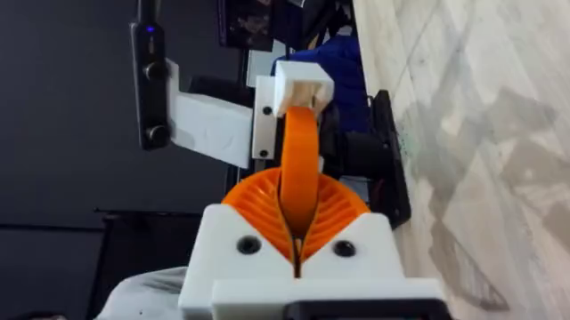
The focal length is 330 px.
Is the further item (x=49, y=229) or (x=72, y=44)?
(x=72, y=44)

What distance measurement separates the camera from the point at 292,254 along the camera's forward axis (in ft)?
0.481

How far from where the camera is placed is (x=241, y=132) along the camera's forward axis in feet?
1.000

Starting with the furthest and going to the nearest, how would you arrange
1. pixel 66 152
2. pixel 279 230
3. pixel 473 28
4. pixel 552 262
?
1. pixel 66 152
2. pixel 473 28
3. pixel 552 262
4. pixel 279 230

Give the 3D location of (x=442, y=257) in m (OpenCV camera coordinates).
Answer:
(0.152, 0.102, 0.323)

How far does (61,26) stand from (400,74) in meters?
2.634

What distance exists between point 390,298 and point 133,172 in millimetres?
2165

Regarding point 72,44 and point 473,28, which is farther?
point 72,44

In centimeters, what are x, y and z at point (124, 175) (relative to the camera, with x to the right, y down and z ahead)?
(-101.5, 12.5, 201.0)

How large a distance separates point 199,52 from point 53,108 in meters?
1.142

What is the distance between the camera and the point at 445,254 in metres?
0.317

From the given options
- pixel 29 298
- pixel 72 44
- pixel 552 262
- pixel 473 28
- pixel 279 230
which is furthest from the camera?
pixel 72 44

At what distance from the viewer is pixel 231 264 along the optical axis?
0.131 meters

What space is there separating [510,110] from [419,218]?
159 millimetres

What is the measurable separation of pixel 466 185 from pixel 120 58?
246.3cm

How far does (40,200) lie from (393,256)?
7.596 feet

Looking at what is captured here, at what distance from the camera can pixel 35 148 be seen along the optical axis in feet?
6.497

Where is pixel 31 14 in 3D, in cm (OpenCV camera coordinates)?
(-179.3, -98.5, 226.9)

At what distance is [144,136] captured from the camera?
32.8 cm

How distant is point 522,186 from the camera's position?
0.778 ft

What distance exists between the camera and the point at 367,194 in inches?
19.20

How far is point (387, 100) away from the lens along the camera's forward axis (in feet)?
1.557

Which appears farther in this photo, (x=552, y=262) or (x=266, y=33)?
(x=266, y=33)
